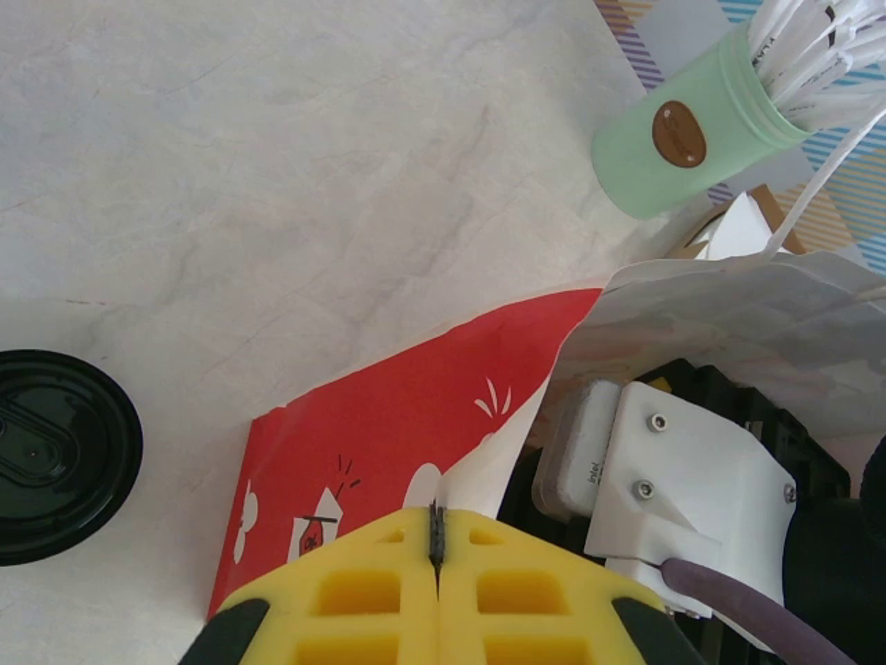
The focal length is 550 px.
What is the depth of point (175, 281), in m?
0.310
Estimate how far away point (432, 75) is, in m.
0.449
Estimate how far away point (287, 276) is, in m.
0.345
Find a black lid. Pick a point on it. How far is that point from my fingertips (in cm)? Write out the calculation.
Where the fingertips would meet: at (439, 540), depth: about 9.3 cm
Black lid: at (69, 423), depth: about 25.2 cm
Ahead = object depth - fingertip depth = 25.2 - 9.3 = 15.9 cm
Right of the fingertips: about -17.2 cm
Down from the fingertips: about 0.7 cm
Total distance = sqrt(ahead^2 + right^2 + down^2) = sqrt(15.9^2 + (-17.2)^2 + 0.7^2) = 23.4 cm
